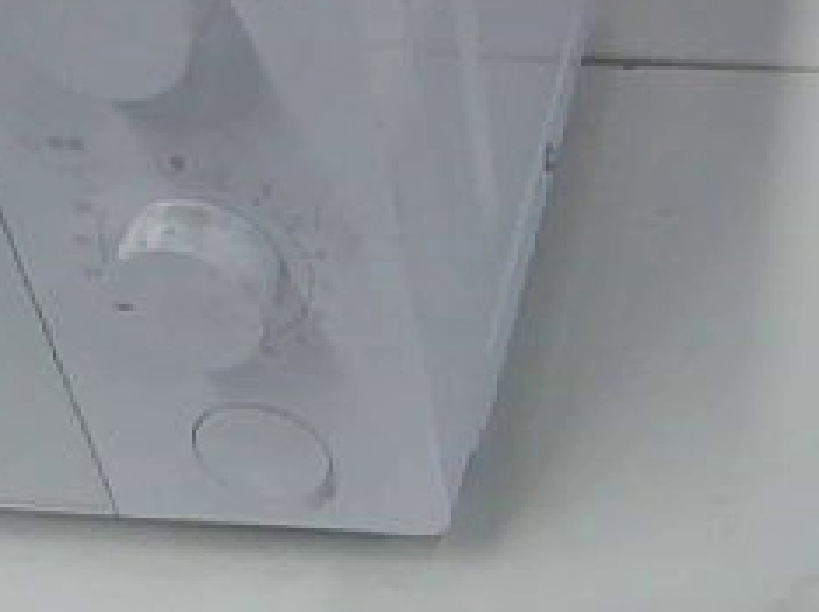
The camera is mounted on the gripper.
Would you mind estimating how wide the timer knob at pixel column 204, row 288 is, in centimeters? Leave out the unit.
4

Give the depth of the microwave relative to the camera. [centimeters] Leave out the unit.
38

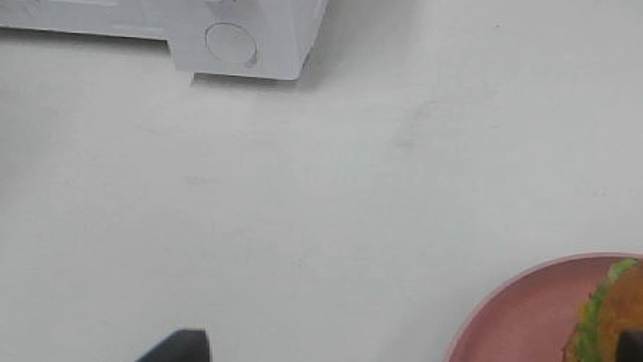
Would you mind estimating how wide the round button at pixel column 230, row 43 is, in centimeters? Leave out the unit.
3

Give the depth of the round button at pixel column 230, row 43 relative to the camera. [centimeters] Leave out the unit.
50

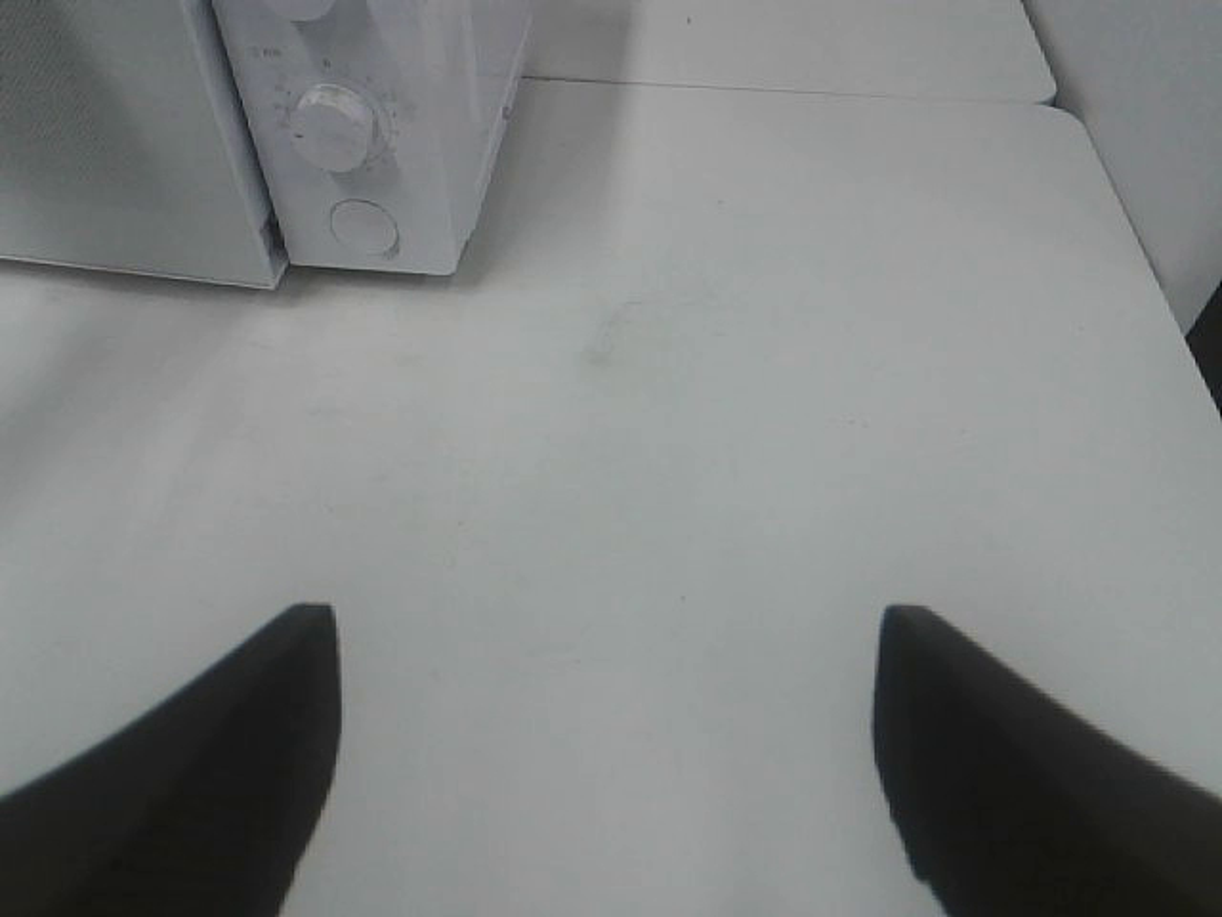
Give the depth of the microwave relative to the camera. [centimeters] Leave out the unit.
47

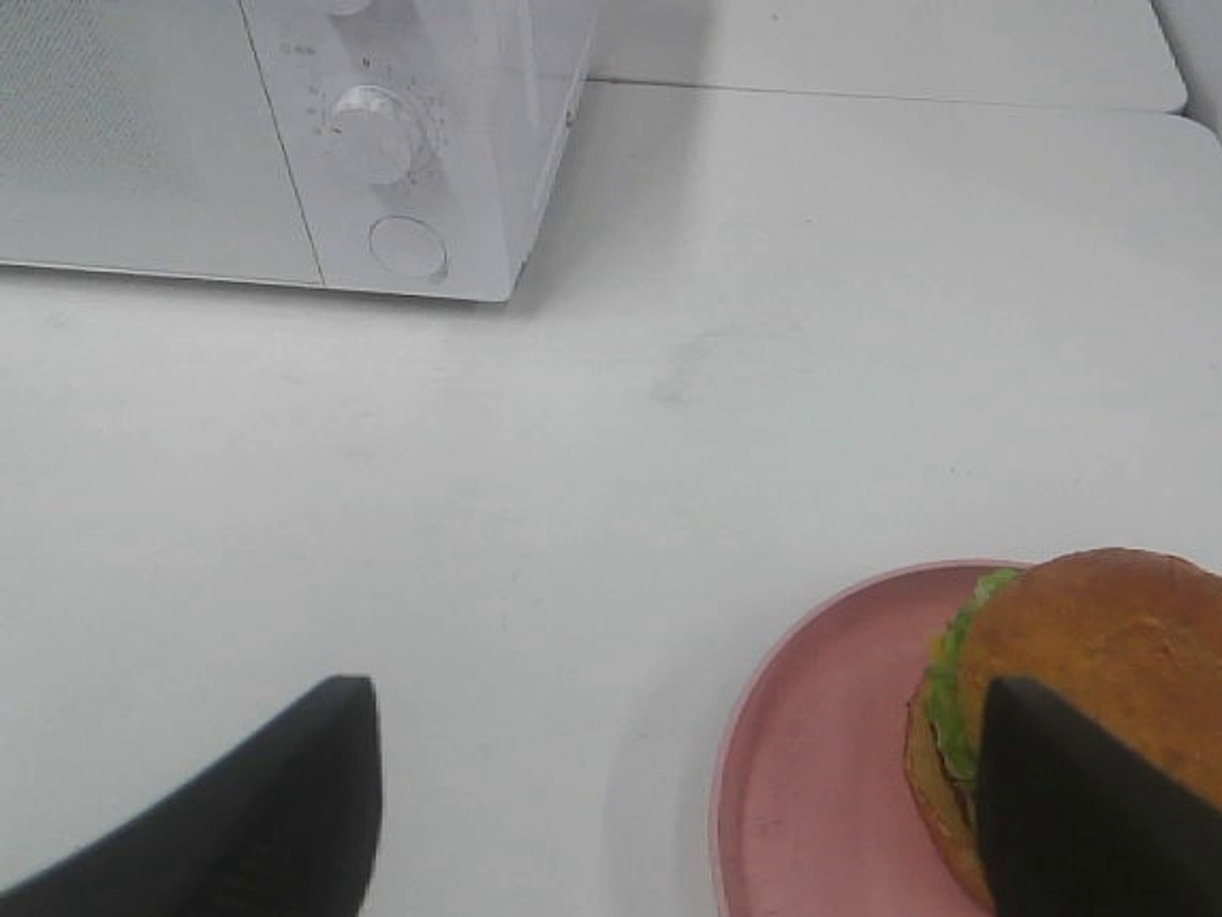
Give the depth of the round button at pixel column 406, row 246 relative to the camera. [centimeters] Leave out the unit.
50

